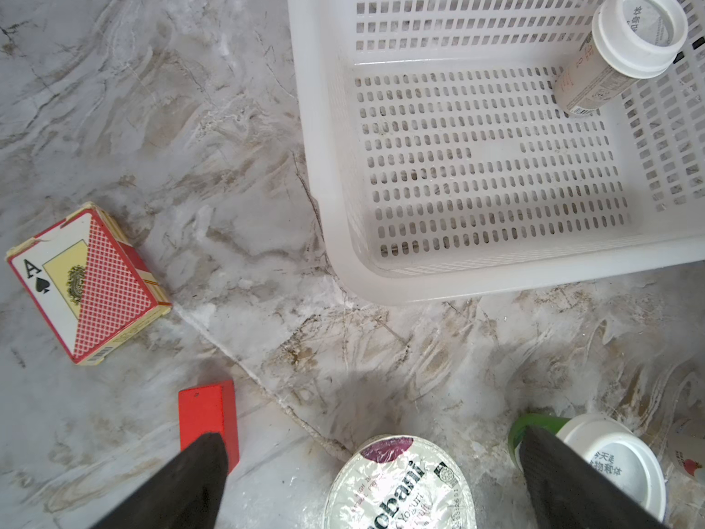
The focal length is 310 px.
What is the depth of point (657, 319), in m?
0.289
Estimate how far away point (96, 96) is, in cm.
26.5
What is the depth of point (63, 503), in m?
0.211
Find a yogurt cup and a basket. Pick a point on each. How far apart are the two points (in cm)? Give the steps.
Yogurt cup: pixel (399, 492), depth ≈ 18.8 cm
Basket: pixel (475, 194), depth ≈ 28.2 cm
Gap across the image ≈ 20.6 cm
Depth gap = 28.2 - 18.8 = 9.4 cm
Straight-line distance = sqrt(gap across the image^2 + depth gap^2) = sqrt(20.6^2 + 9.4^2) = 22.6 cm
